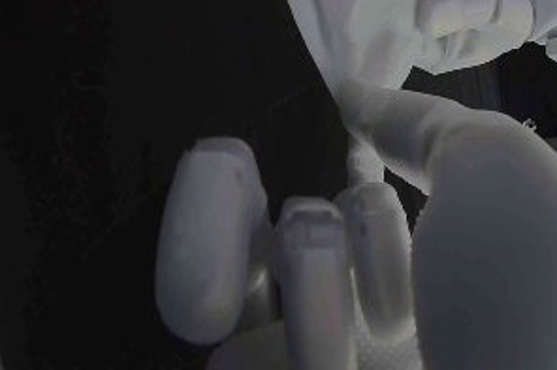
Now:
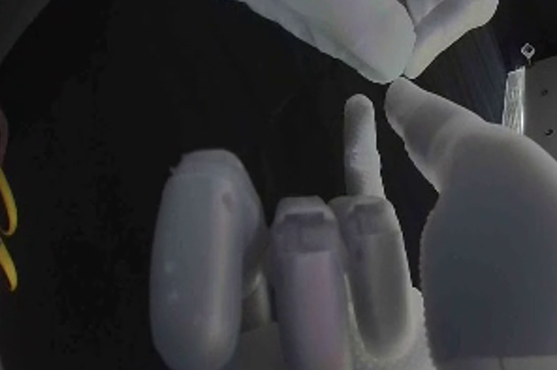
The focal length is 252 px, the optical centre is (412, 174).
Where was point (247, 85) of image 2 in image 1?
[256, 64]
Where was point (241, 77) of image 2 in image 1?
[252, 54]
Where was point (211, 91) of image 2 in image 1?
[219, 54]
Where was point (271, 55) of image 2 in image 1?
[288, 44]
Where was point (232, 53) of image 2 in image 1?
[249, 25]
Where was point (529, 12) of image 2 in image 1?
[537, 90]
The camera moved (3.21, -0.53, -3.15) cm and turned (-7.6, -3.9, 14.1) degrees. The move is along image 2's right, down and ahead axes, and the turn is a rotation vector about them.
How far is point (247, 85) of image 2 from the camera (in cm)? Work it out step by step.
Same point in image 1: (256, 64)
Lens distortion: too large to triangulate
Estimated depth ≈ 54.8 cm
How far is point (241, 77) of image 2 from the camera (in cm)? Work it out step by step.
Same point in image 1: (252, 54)
Lens distortion: too large to triangulate
Estimated depth ≈ 53.5 cm
